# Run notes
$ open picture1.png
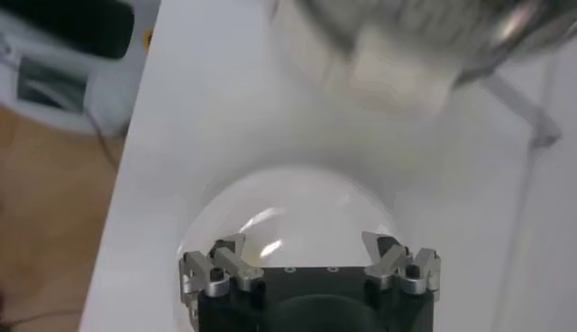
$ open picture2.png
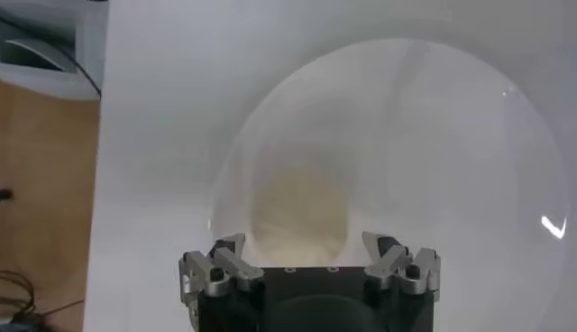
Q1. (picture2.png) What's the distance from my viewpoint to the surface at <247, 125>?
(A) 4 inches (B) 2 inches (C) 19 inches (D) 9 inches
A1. (D)

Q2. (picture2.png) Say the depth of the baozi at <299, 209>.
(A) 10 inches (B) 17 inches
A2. (A)

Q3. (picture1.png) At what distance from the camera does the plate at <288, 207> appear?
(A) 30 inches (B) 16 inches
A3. (B)

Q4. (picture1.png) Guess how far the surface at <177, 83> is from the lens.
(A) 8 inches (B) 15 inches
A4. (B)

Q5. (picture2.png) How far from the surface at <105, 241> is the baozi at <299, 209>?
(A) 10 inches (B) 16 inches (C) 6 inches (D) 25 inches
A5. (C)

